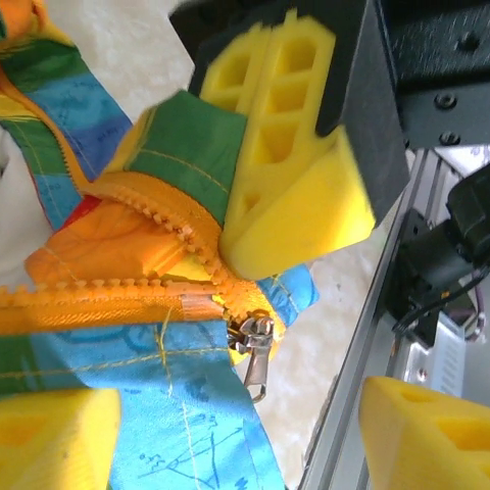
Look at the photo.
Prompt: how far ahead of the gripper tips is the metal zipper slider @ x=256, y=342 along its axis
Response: Approx. 0.014 metres

